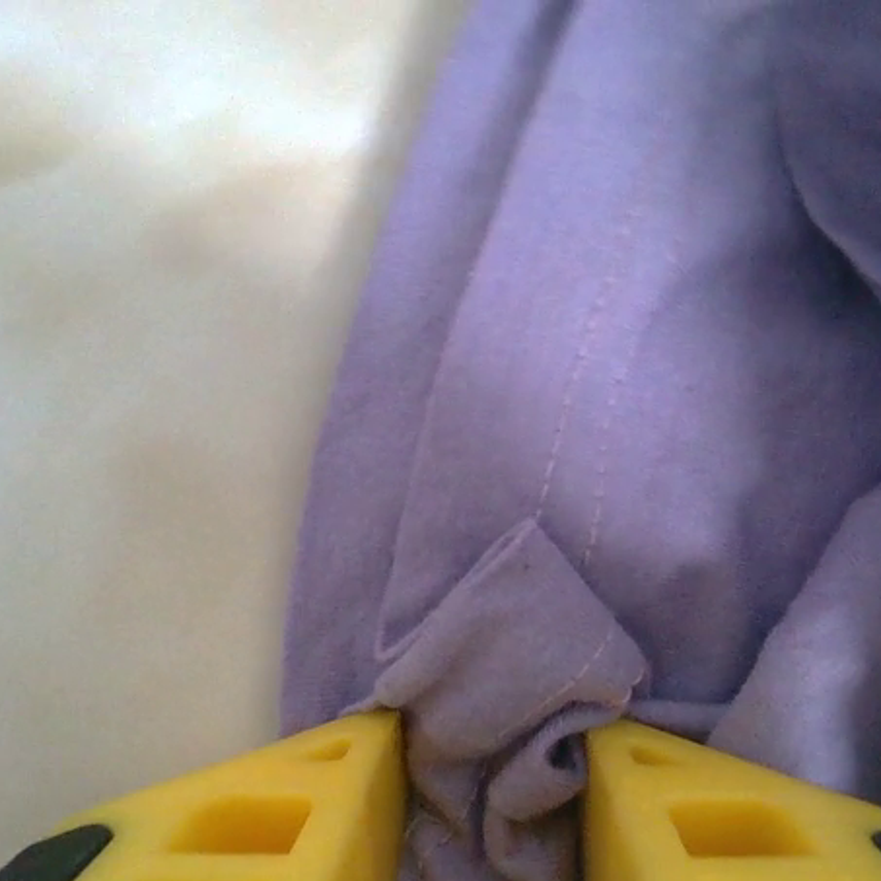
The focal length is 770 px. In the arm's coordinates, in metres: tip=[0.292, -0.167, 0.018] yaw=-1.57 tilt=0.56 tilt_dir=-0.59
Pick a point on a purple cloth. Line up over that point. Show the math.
Purple cloth: at (720, 442)
Spot straight below the gripper: (491, 752)
Error right in the image ≈ 0.030 m
Error up in the image ≈ 0.039 m
Image right, in the arm's axes = (cos(yaw), sin(yaw)) = (cos(-1.57), sin(-1.57)) = (0.001, -1.000)
Image up, in the arm's axes = (-sin(yaw), cos(yaw)) = (1.000, 0.001)
Move = error right × image right + error up × image up = 0.030 × (0.001, -1.000) + 0.039 × (1.000, 0.001) = (0.039, -0.030) m
Target = tip + move = (0.292, -0.167) + (0.039, -0.030) = (0.331, -0.197) m
Distance to move = √(0.039² + (-0.030)²) = 0.049 m
Lined up already (within 0.02 m)? 0.049 ≥ 0.02, so no
